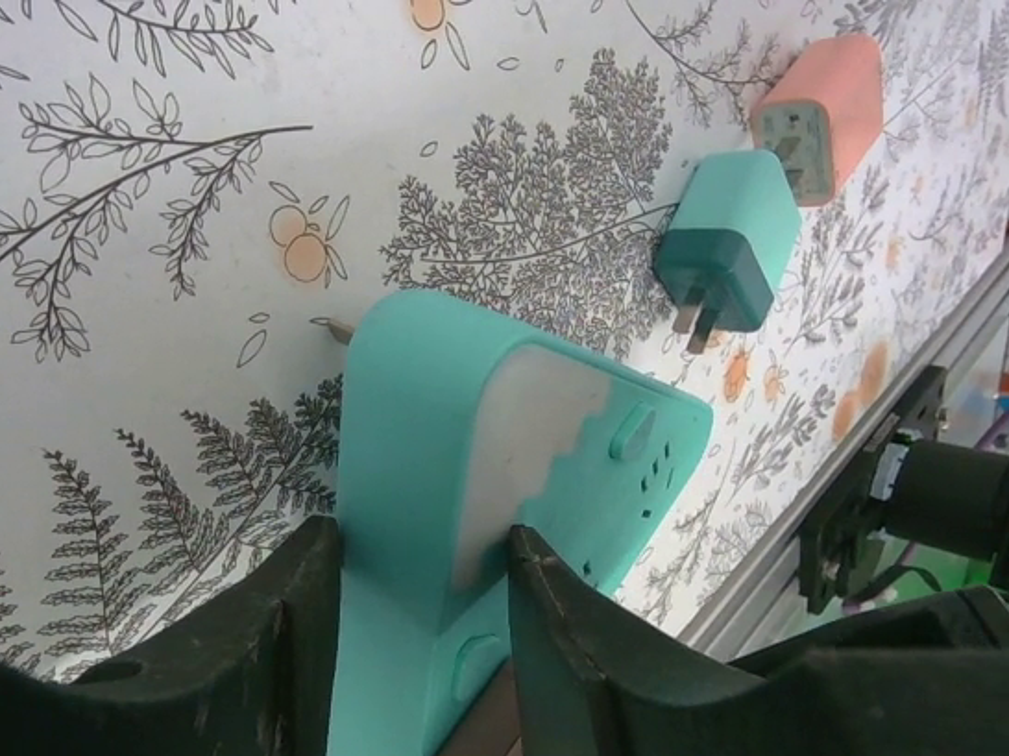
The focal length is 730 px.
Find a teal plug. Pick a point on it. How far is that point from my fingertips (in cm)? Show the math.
Where the fingertips would meet: pixel (420, 536), depth ≈ 14.9 cm
Teal plug: pixel (727, 248), depth ≈ 21.7 cm
Ahead = object depth - fingertip depth = 21.7 - 14.9 = 6.8 cm
Right of the fingertips ≈ 9.3 cm
Down from the fingertips ≈ -7.8 cm
Distance = sqrt(ahead^2 + right^2 + down^2) = sqrt(6.8^2 + 9.3^2 + (-7.8)^2) = 13.9 cm
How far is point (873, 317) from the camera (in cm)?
39.0
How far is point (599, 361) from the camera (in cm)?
15.4
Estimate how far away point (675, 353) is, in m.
0.259
